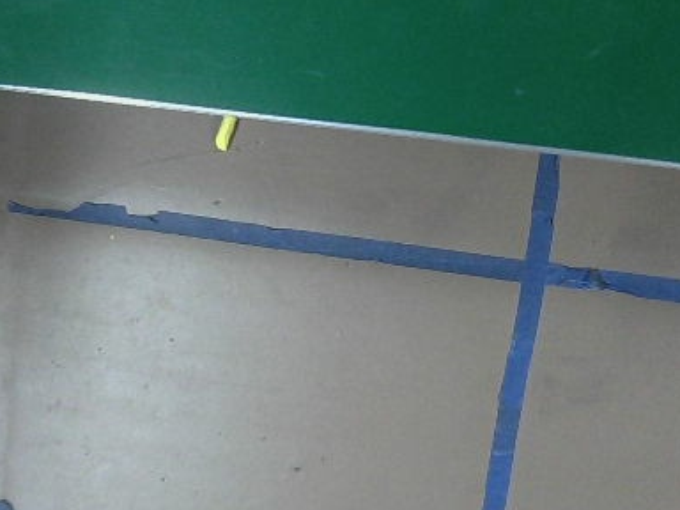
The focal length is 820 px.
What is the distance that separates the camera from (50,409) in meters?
0.41

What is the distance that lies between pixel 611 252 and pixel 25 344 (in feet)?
0.94

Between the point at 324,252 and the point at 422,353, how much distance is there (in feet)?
0.22

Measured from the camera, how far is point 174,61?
12.13 inches

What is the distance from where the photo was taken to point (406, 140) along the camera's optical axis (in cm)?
37.7

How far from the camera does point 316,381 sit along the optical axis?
0.39 m

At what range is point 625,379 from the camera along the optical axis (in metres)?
0.38

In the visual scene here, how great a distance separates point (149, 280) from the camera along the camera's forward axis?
1.298 ft

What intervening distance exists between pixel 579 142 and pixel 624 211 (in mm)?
88

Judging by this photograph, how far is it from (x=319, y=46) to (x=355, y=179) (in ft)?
0.29

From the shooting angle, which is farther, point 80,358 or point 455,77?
point 80,358

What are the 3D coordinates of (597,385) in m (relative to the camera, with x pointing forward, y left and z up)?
(0.380, -0.117, -0.059)

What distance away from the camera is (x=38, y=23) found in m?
0.31

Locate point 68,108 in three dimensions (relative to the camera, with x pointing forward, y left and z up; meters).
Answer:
(0.390, 0.131, 0.071)

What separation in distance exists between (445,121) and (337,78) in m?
0.04

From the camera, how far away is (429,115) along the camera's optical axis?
0.30 metres

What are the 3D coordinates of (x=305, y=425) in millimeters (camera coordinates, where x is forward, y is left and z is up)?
(396, 17, -83)

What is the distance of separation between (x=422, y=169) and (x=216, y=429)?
0.16 m

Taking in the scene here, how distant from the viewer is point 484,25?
298 millimetres

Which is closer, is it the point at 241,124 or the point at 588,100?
the point at 588,100

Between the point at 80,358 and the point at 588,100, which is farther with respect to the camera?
the point at 80,358
